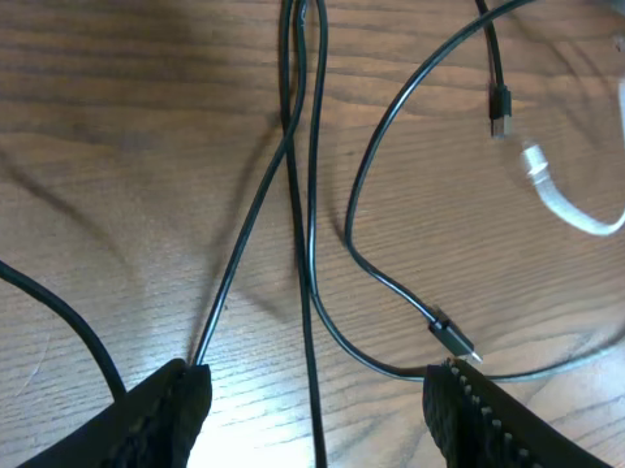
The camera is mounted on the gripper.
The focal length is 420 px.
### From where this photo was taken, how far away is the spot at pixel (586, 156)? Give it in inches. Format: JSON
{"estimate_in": 13.0}

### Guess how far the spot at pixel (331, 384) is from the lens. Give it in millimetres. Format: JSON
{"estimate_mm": 250}

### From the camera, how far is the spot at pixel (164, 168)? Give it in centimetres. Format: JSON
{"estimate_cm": 22.0}

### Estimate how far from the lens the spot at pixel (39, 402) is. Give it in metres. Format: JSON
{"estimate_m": 0.198}

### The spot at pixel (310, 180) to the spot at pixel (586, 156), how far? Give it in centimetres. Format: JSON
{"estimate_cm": 23.5}

